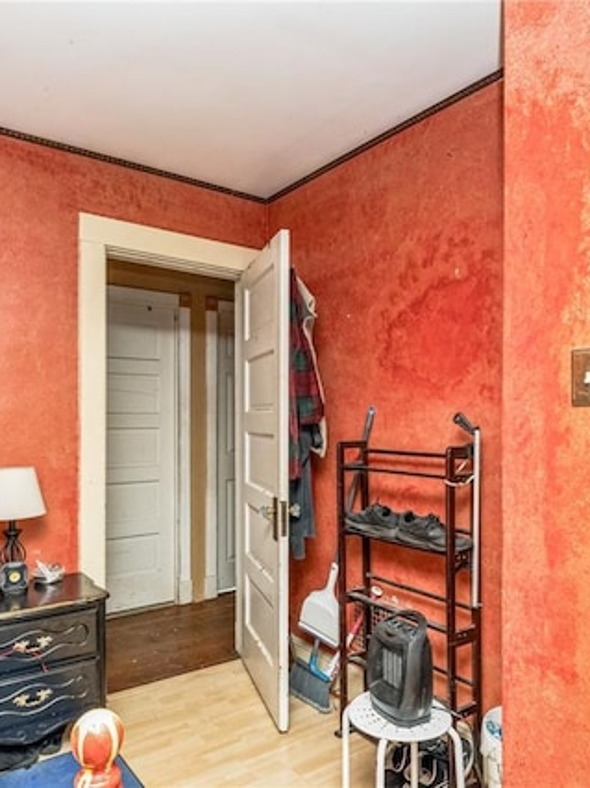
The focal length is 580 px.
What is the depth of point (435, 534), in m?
2.049
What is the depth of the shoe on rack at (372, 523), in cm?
219.1
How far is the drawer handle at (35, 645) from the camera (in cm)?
221.8
